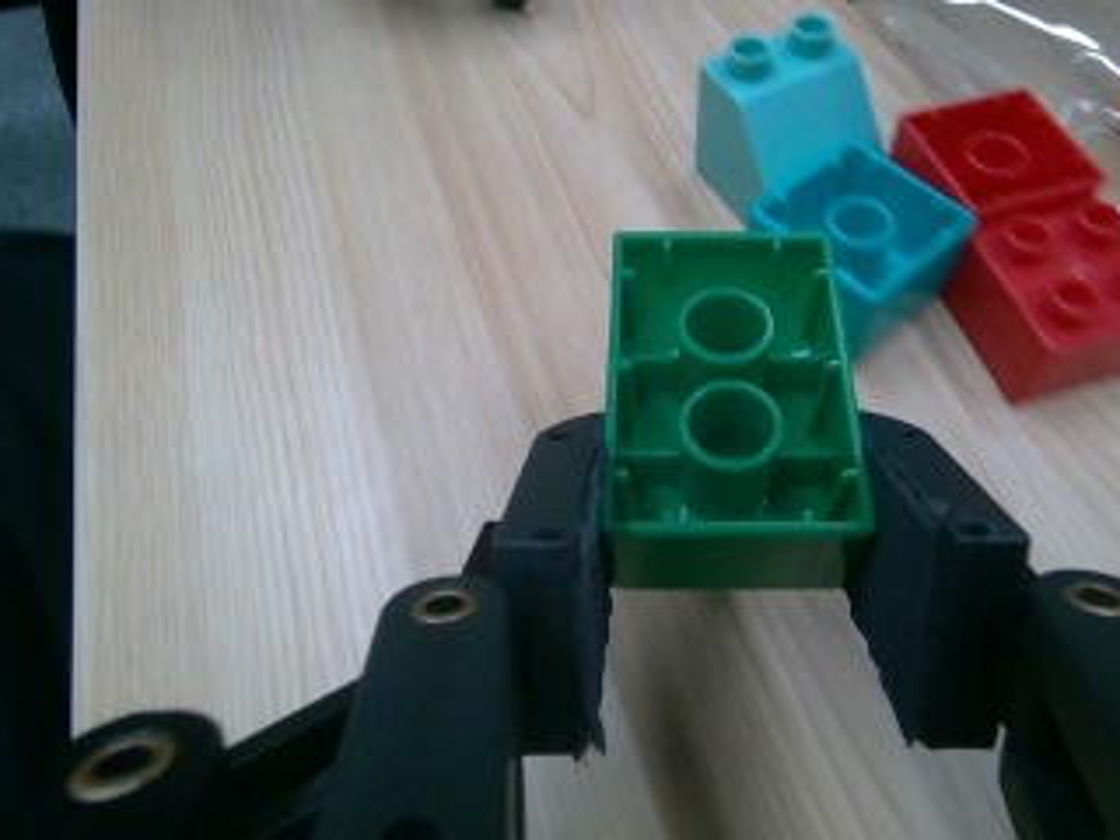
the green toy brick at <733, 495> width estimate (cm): 3.0
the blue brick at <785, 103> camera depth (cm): 15.8
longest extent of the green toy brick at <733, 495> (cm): 4.6
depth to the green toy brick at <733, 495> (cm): 8.8
